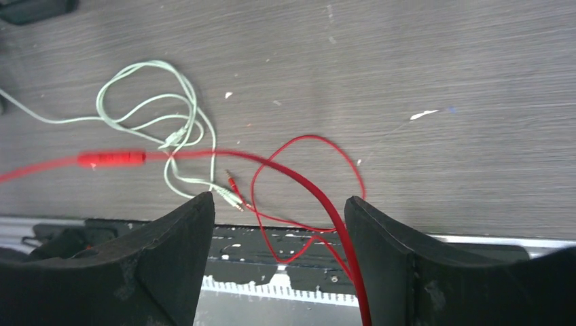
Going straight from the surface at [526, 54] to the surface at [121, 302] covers 37.6 cm.
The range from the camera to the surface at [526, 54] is 28.4 cm.
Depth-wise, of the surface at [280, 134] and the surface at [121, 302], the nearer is the surface at [121, 302].
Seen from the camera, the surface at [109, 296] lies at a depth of 6.1 cm.
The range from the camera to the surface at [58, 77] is 43.4 cm.
